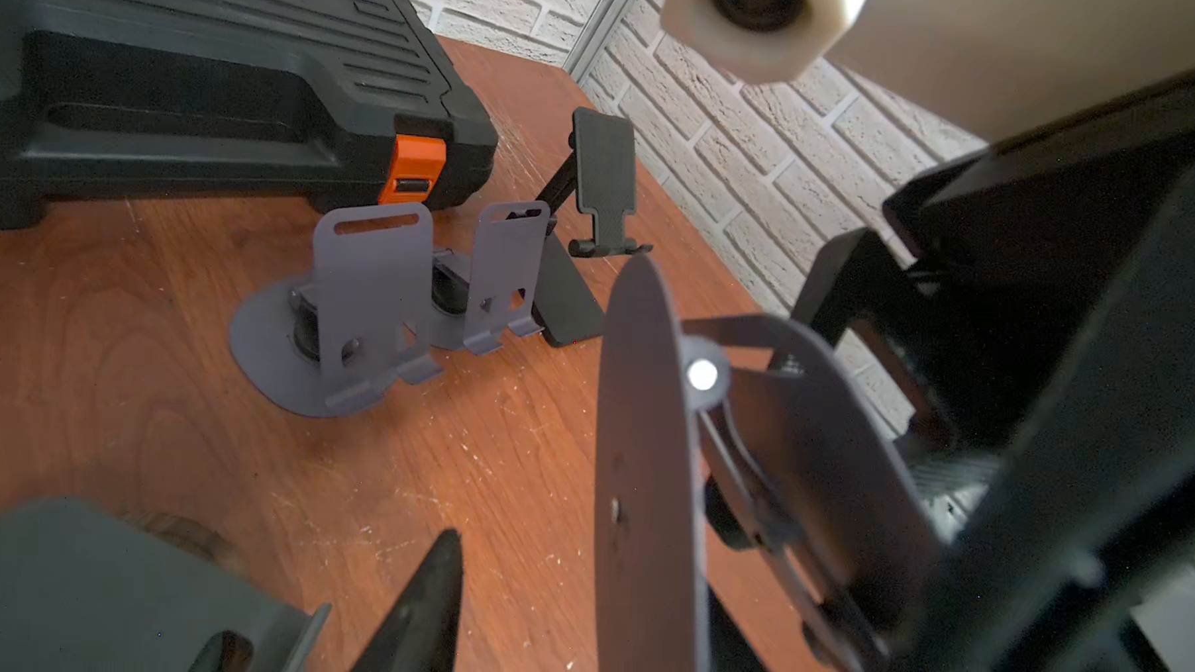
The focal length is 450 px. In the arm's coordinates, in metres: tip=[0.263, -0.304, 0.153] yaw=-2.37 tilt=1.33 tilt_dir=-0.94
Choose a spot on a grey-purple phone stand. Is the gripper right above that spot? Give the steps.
Grey-purple phone stand: pixel (363, 292)
Where the gripper would land: (375, 663)
Gap right in the picture ≈ -0.057 m
Gap up in the picture ≈ 0.108 m
Picture right, in the arm's axes = (cos(yaw), sin(yaw)) = (cos(-2.37), sin(-2.37)) = (-0.717, -0.697)
Picture up, in the arm's axes = (-sin(yaw), cos(yaw)) = (0.697, -0.717)
Move = gap right × picture right + gap up × picture up = -0.057 × (-0.717, -0.697) + 0.108 × (0.697, -0.717) = (0.116, -0.038) m
Goal = tip + move = (0.263, -0.304) + (0.116, -0.038) = (0.379, -0.342) m
Distance to move = √(0.116² + (-0.038)²) = 0.122 m
Lined up (within 0.02 m)? 0.122 ≥ 0.02, so no
